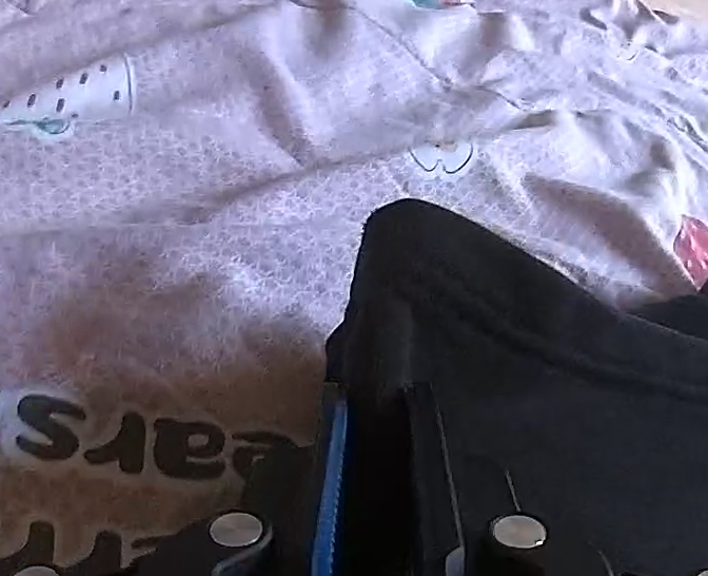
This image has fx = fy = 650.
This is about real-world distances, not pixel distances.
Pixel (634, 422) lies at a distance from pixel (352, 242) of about 4 inches.
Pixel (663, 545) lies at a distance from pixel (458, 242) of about 4 inches.
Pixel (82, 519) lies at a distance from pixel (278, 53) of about 8 inches.
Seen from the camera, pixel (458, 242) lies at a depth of 6 inches.
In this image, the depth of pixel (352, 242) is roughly 8 inches.
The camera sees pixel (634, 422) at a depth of 6 inches.
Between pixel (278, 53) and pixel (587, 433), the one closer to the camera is pixel (587, 433).
